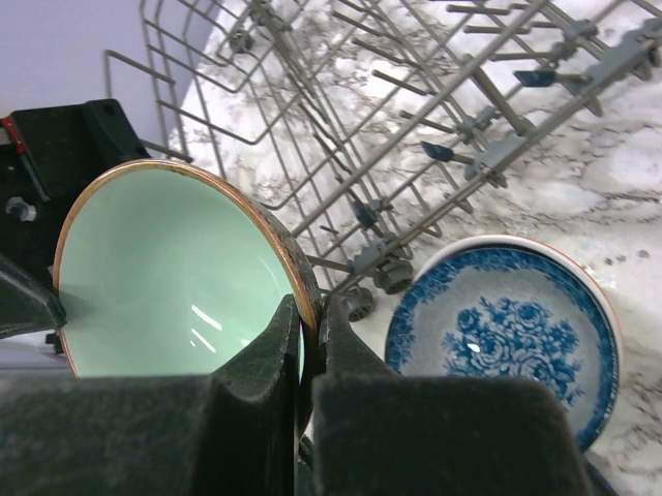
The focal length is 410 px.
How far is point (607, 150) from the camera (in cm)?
27.9
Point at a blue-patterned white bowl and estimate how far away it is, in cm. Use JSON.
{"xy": [502, 309], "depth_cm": 25.3}
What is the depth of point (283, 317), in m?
0.116
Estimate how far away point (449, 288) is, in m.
0.254
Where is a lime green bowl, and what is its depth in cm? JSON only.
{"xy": [176, 269], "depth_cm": 17.1}
